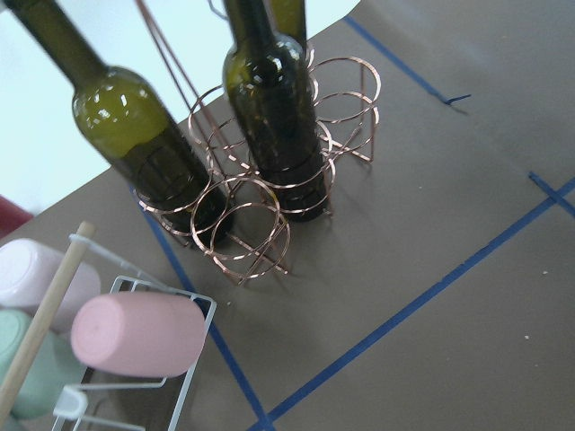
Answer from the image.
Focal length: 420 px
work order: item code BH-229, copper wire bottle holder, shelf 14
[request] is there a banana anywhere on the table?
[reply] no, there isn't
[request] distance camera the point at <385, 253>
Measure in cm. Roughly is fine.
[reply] 48 cm
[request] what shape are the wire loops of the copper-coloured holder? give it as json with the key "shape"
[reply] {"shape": "circular"}
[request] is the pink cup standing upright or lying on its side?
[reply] lying on its side
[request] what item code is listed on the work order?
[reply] the item code listed is BH-229.
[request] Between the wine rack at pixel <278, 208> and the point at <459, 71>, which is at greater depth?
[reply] The point at <459, 71>
